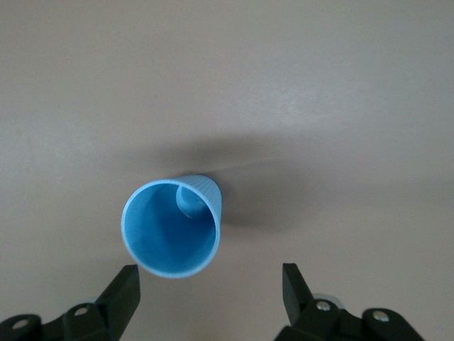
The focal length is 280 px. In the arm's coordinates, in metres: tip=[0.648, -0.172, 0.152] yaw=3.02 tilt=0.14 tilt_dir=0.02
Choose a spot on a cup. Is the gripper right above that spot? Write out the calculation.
Cup: at (171, 218)
Going straight down, the gripper lands at: (237, 202)
Offset right in the picture ≈ -0.072 m
Offset up in the picture ≈ -0.013 m
Picture right, in the arm's axes = (cos(yaw), sin(yaw)) = (cos(3.02), sin(3.02)) = (-0.993, 0.121)
Picture up, in the arm's axes = (-sin(yaw), cos(yaw)) = (-0.121, -0.993)
Move = offset right * picture right + offset up * picture up = -0.072 * (-0.993, 0.121) + (-0.013) * (-0.121, -0.993) = (0.073, 0.004) m
New position = tip + move = (0.648, -0.172) + (0.073, 0.004) = (0.721, -0.168) m
Length of the move = sqrt(0.073^2 + 0.004^2) = 0.073 m
Lined up (within 0.02 m)? 0.073 >= 0.02, so no
